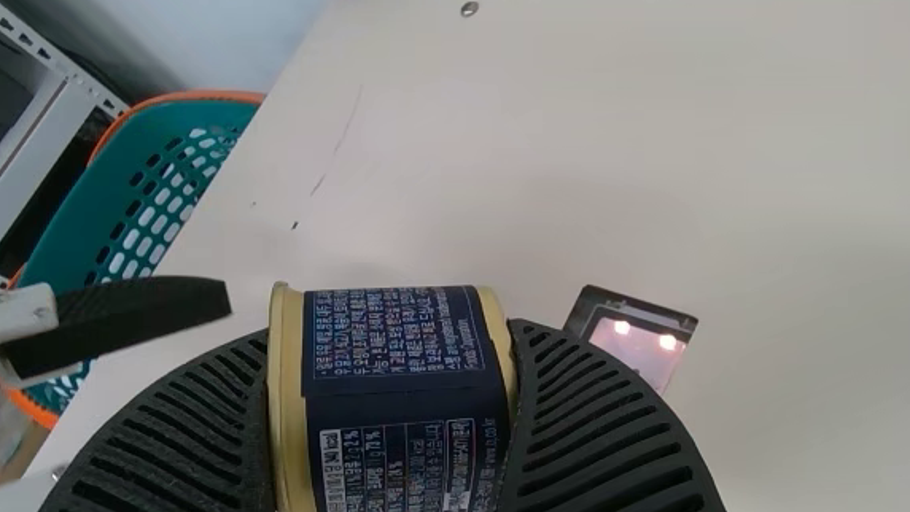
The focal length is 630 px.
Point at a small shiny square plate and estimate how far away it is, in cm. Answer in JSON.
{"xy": [630, 341], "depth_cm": 31.1}
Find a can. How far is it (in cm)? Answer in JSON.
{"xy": [403, 484], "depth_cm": 10.9}
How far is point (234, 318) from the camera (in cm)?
45.9
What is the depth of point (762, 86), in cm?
33.0
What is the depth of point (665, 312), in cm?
30.8
